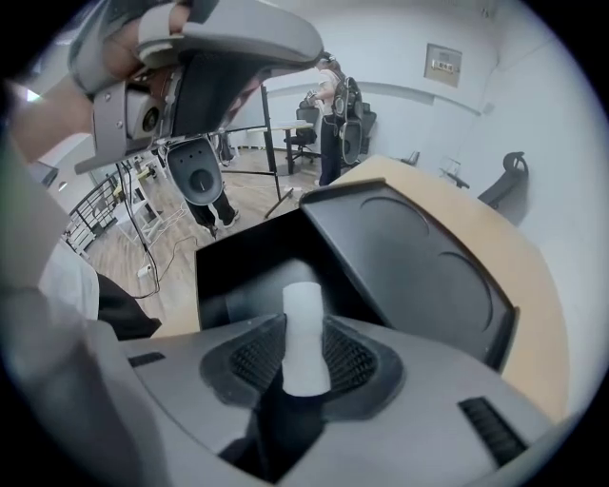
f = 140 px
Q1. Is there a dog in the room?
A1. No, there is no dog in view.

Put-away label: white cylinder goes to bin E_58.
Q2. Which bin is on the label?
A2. Bin E_58

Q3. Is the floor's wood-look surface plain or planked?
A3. Planked

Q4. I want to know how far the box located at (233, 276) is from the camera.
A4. about 20.8 centimeters

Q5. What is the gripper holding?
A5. A white cylindrical object

